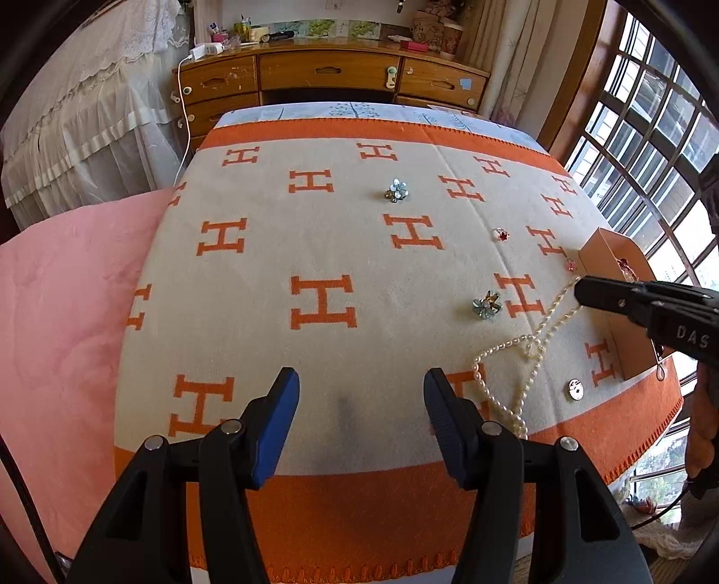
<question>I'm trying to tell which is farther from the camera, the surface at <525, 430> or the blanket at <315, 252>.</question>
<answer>blanket at <315, 252></answer>
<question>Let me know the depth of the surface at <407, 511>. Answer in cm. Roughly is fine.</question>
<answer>13</answer>
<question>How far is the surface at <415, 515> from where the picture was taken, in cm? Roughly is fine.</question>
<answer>13</answer>
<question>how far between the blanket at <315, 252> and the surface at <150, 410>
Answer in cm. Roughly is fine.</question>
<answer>18</answer>
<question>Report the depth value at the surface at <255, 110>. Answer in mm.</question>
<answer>383</answer>
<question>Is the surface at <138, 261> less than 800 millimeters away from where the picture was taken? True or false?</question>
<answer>True.</answer>
